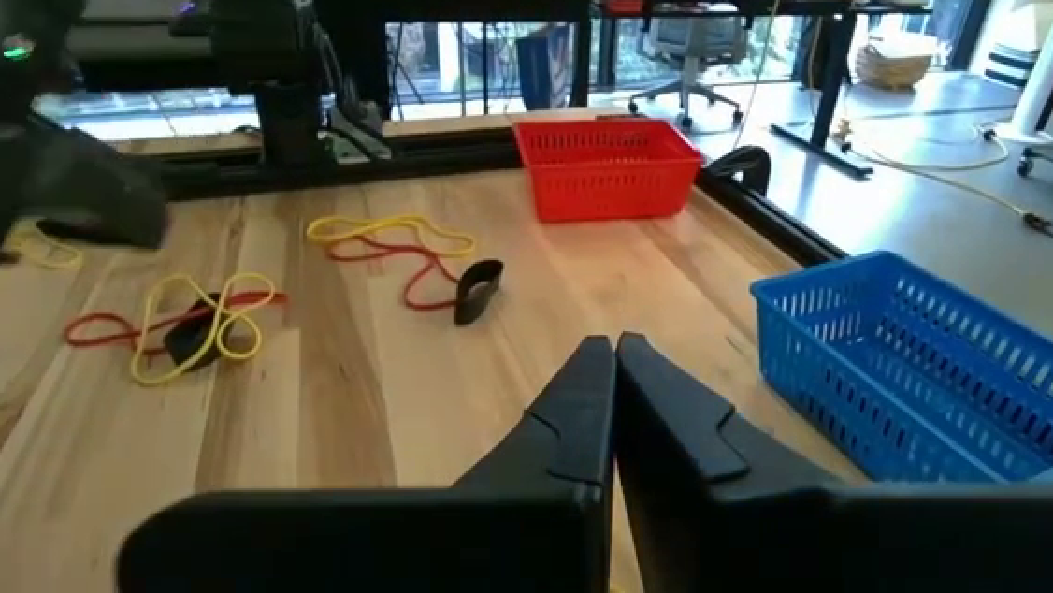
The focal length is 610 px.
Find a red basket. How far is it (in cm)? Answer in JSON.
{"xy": [606, 165], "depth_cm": 49.0}
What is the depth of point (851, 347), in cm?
37.7
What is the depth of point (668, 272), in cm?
45.3
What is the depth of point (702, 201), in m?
0.567
